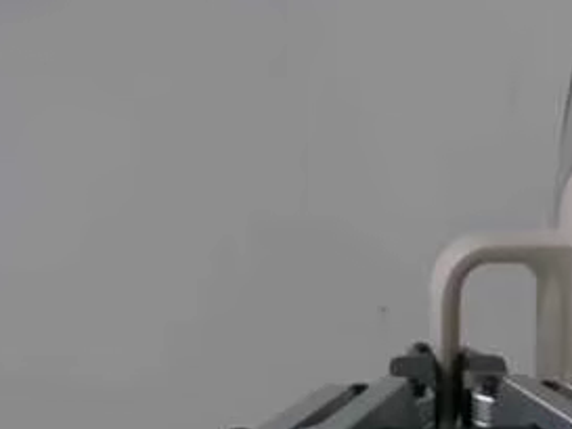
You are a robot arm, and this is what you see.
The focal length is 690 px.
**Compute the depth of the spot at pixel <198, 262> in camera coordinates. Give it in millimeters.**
509 mm

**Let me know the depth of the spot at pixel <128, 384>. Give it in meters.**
0.525 m

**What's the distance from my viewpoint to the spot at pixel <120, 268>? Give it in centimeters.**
51.8 cm

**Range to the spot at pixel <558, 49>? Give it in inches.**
18.1 in

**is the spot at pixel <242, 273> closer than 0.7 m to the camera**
yes

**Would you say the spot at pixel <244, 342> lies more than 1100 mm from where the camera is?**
no

